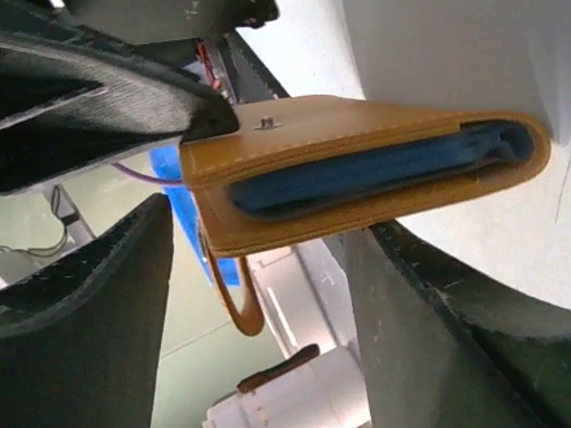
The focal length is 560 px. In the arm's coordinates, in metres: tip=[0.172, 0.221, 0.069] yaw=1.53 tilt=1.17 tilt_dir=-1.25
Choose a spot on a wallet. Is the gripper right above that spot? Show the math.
Wallet: pixel (334, 164)
Going straight down, the gripper lands at: (449, 114)
Error right in the picture ≈ 0.007 m (as if seen from straight overhead; perspective puts the point's pixel left of the landing spot)
Error up in the picture ≈ 0.033 m (as if seen from straight overhead; perspective puts the point's pixel below the landing spot)
Picture right, in the arm's axes = (cos(yaw), sin(yaw)) = (cos(1.53), sin(1.53)) = (0.041, 0.999)
Picture up, in the arm's axes = (-sin(yaw), cos(yaw)) = (-0.999, 0.041)
Move = error right · picture right + error up · picture up = 0.007 · (0.041, 0.999) + 0.033 · (-0.999, 0.041) = (-0.033, 0.008) m
Goal = tip + move = (0.172, 0.221) + (-0.033, 0.008) = (0.139, 0.229) m
Distance to move = √((-0.033)² + 0.008²) = 0.034 m
Lined up (within 0.02 m)? 0.034 ≥ 0.02, so no
